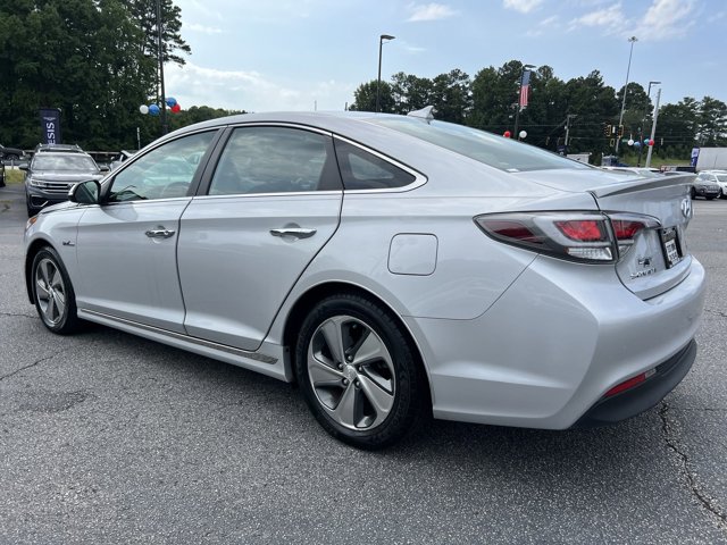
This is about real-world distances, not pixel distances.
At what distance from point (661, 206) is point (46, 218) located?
14.2ft

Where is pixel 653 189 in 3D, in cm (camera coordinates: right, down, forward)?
(125, -36, 236)

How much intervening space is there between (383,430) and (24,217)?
14.3 meters

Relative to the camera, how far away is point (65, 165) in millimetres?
14406

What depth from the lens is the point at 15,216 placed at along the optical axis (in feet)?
45.7

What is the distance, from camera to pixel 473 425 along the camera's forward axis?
2.92 meters

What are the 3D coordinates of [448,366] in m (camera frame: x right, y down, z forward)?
(0.35, 0.38, 2.24)

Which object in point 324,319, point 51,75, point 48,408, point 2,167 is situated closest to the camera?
point 324,319

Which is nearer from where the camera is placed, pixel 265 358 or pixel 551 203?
pixel 551 203

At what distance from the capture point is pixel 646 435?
2.78 meters

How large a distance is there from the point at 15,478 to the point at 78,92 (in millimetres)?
55381

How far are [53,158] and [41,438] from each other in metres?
14.2

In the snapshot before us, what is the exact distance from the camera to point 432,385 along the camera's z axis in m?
2.30

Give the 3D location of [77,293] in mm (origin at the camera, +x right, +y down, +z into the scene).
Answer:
(-2130, 157, 4082)

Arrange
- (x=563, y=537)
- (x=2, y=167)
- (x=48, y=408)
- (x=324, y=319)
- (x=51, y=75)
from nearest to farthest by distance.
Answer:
(x=563, y=537) < (x=324, y=319) < (x=48, y=408) < (x=2, y=167) < (x=51, y=75)

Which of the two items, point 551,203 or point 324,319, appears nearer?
point 551,203

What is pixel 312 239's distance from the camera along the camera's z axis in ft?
8.54

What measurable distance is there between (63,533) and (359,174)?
6.30ft

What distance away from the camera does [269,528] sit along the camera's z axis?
2104 millimetres

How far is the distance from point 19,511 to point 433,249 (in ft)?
6.47

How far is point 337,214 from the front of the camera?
8.39ft

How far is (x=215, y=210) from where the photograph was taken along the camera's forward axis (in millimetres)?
3055

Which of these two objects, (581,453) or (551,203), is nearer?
(551,203)
